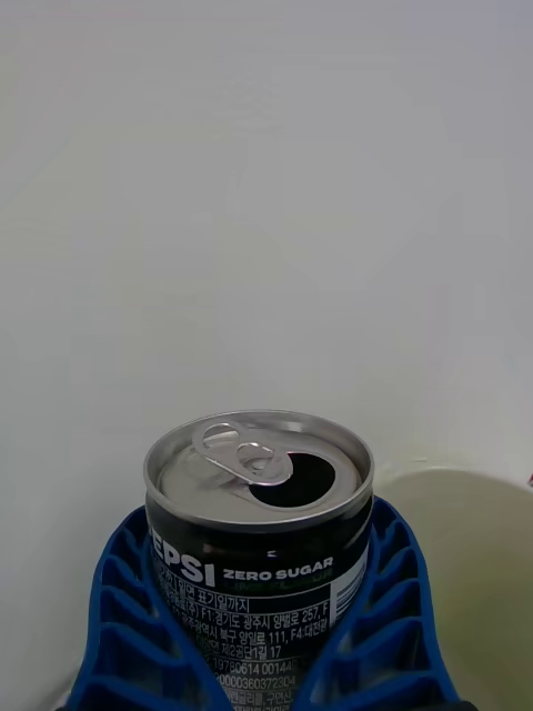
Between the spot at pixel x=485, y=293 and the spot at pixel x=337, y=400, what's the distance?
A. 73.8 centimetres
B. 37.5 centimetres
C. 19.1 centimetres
C. 19.1 centimetres
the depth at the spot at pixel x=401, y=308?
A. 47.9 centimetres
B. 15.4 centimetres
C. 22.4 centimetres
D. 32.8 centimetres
D. 32.8 centimetres
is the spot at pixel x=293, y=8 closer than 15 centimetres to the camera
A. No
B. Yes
A. No
